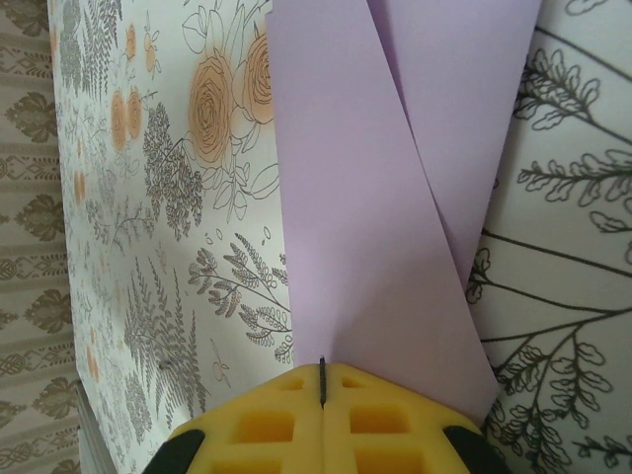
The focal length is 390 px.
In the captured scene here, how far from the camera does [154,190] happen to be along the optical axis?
206 mm

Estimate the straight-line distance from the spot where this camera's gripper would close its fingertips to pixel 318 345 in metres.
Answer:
0.010

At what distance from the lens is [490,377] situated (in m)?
0.066

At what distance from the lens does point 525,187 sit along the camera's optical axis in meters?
0.060

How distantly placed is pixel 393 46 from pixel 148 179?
6.88 inches

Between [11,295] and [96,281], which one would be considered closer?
[96,281]

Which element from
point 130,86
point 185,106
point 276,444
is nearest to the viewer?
point 276,444

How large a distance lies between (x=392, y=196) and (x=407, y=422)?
4.2 cm

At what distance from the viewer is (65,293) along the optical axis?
585mm

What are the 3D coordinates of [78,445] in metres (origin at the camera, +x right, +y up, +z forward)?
(-0.391, -0.340, 0.620)

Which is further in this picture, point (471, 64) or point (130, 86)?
point (130, 86)

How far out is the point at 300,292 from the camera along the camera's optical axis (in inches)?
4.09

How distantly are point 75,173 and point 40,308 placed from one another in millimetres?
268

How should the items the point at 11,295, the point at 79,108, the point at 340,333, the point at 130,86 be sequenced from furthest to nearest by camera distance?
the point at 11,295 → the point at 79,108 → the point at 130,86 → the point at 340,333

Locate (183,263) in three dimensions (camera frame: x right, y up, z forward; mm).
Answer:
(-64, -12, 181)

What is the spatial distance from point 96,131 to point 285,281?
11.27 inches

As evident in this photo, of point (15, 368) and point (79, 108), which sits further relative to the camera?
point (15, 368)

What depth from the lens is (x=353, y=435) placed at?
0.060 meters

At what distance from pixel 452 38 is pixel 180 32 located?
0.136m

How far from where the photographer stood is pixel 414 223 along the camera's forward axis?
0.245 feet

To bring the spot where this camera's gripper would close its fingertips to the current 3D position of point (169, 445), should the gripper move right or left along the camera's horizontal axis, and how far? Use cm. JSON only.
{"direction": "left", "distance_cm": 2.4}

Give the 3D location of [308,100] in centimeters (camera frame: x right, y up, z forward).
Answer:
(-0.3, 3.4, 9.6)

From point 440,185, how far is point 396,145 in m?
0.013

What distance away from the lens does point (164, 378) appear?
0.221 metres

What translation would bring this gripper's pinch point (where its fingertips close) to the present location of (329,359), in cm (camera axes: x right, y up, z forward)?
(0.1, 0.4, 0.4)

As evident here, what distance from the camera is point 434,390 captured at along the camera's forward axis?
0.074 m

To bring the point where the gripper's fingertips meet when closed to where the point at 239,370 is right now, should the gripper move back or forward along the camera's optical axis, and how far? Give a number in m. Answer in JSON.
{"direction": "forward", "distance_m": 0.050}
